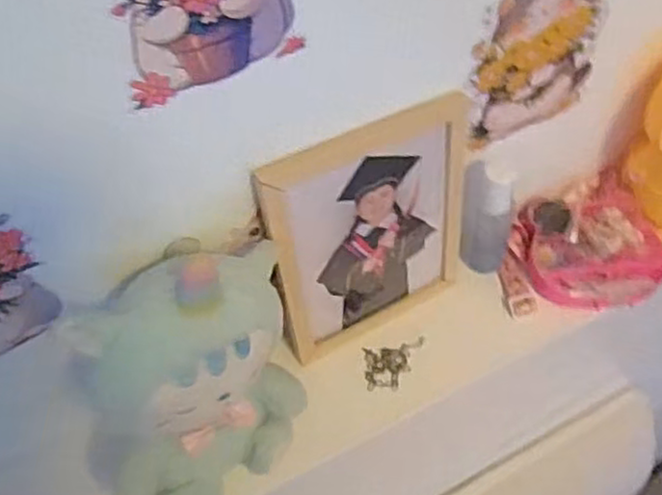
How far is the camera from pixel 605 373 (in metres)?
0.903

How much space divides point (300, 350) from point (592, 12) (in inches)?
14.53

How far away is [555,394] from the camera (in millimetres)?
888

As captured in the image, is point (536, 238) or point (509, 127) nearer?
point (509, 127)

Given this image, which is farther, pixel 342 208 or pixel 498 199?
pixel 498 199

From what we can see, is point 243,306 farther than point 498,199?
No

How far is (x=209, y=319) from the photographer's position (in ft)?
1.500

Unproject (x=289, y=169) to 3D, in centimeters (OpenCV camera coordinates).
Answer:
(-2.9, -5.5, 49.9)

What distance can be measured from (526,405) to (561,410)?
60 millimetres

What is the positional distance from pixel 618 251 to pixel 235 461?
40.6 cm

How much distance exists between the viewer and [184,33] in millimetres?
394

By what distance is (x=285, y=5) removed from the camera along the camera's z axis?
0.409 meters

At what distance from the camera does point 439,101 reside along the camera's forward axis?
52.7 centimetres

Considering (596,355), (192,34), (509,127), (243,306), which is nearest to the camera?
(192,34)

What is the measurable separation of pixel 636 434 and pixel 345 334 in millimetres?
512

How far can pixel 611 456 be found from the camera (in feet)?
3.080

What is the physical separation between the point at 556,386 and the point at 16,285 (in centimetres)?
65.5

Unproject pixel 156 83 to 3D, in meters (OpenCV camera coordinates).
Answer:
(-0.099, -0.094, 0.406)

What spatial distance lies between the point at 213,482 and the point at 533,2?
427 mm

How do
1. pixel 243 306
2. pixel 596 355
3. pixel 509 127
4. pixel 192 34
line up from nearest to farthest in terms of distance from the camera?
pixel 192 34, pixel 243 306, pixel 509 127, pixel 596 355

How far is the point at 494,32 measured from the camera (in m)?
0.508

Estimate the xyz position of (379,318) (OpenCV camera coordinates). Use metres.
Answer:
(0.045, 0.066, 0.663)

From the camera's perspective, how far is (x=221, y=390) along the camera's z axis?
1.602 ft
